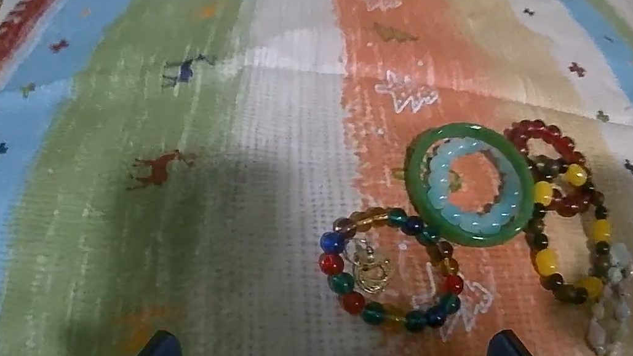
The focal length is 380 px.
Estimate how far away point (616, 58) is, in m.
0.333
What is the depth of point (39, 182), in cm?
16.5
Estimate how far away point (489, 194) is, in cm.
20.0
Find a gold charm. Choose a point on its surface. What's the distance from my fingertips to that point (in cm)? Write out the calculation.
Where the fingertips would meet: at (332, 329), depth ≈ 13.1 cm
Gold charm: at (373, 270), depth ≈ 16.9 cm
Ahead = object depth - fingertip depth = 16.9 - 13.1 = 3.8 cm
Right of the fingertips ≈ 1.8 cm
Down from the fingertips ≈ -1.7 cm
Distance = √(ahead² + right² + down²) = √(3.8² + 1.8² + (-1.7)²) = 4.5 cm
